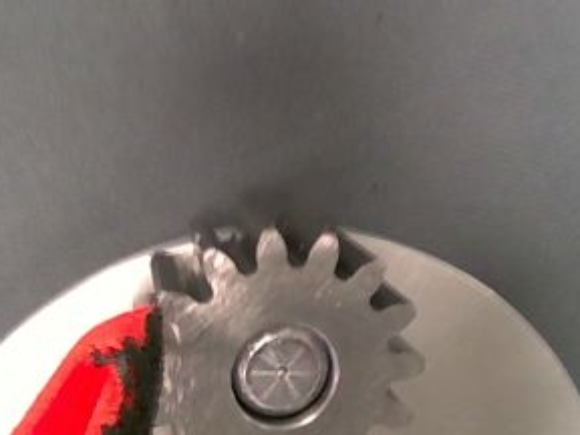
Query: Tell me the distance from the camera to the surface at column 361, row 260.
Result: 120 mm
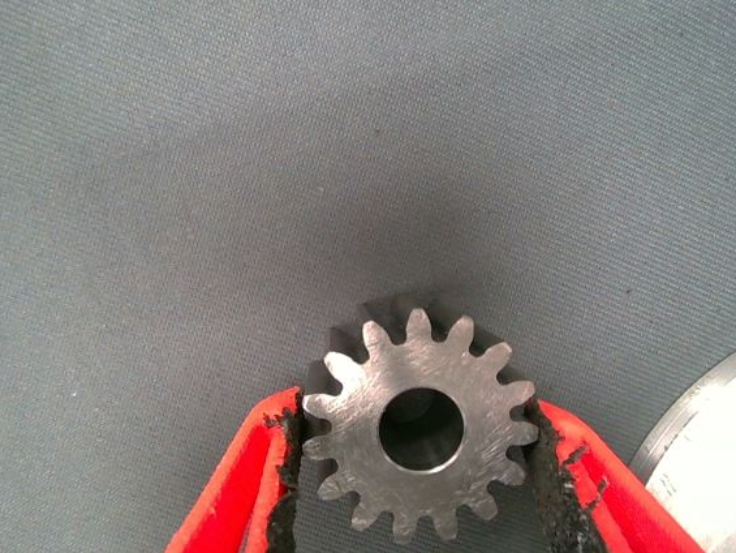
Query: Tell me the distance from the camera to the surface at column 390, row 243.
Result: 111 mm
